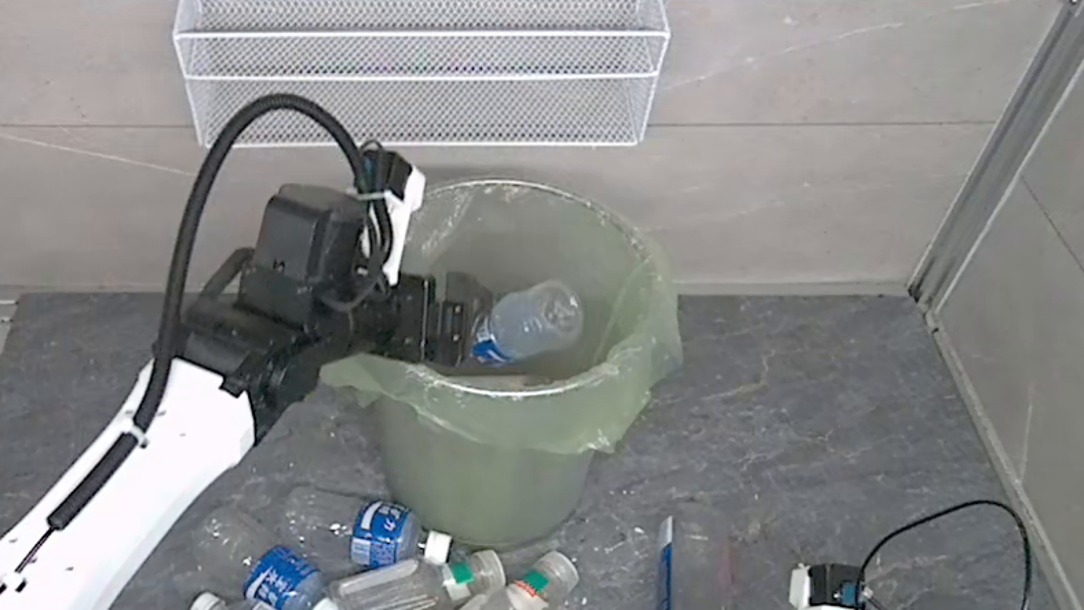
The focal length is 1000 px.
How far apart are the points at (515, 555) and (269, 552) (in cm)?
24.3
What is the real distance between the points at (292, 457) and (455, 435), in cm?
30.1
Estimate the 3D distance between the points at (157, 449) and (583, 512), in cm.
60.1
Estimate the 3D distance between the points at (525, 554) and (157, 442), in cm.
54.6
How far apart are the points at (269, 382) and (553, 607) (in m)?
0.492
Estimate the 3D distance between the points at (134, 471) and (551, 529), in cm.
57.0
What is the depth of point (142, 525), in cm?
51.8
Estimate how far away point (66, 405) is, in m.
1.124
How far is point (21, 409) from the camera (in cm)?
112.3
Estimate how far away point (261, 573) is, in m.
0.923
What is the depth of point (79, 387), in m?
1.139
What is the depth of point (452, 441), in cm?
83.8
